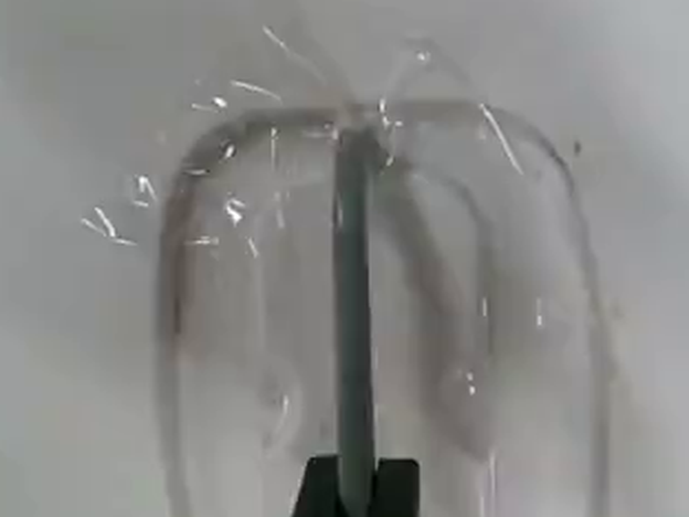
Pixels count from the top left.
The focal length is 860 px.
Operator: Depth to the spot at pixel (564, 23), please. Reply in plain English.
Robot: It's 6.6 inches away.
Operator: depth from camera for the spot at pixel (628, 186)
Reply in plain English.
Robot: Depth: 6.7 inches.
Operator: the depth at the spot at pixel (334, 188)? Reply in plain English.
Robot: Roughly 7.3 inches from the viewpoint.
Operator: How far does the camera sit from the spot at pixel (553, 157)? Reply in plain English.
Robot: 6.9 inches.
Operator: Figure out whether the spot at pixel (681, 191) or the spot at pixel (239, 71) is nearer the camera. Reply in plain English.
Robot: The closer one is the spot at pixel (681, 191).
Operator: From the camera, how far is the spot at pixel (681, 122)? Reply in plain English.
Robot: Roughly 6.4 inches.
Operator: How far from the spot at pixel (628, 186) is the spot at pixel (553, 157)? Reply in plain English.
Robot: Straight line: 0.7 inches.
